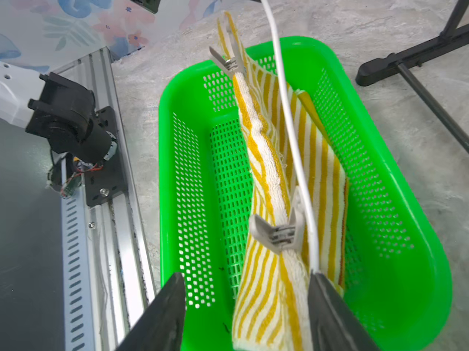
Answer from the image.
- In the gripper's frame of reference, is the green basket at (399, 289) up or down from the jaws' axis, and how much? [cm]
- 14.3 cm down
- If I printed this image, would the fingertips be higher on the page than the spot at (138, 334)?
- yes
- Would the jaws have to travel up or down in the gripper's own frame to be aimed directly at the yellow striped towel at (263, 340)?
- down
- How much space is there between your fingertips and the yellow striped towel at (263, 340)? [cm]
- roughly 15.4 cm
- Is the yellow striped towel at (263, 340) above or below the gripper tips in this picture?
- below
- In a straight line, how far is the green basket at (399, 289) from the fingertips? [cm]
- roughly 22.9 cm
